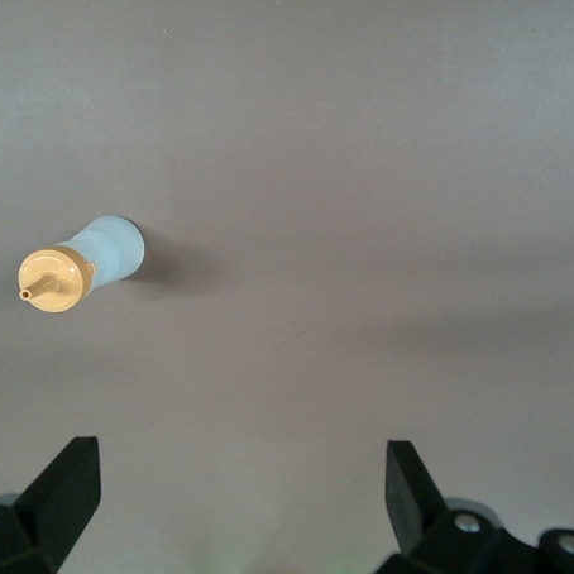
### L/R offset to the bottle at (61, 273) from the tips (metres)? Answer in JSON. Positive means right.
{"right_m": -0.159}

### How far forward until the jaws are level with the bottle at (61, 273) (metres)? Answer in JSON.
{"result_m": 0.228}

### up or down, gripper frame, gripper line to the bottle at (61, 273), how far
I need it in metres. Answer in JSON. Use signs: + is down.
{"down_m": -0.033}

